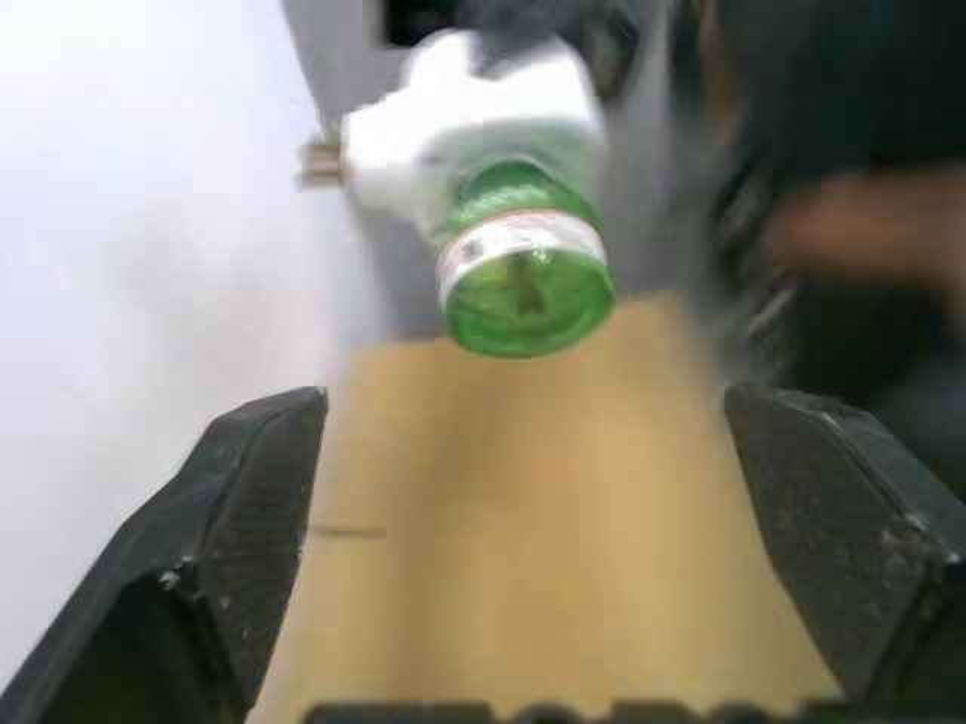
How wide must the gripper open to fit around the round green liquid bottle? Approximately 3.7 cm.
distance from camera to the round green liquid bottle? Approximately 13.1 cm.
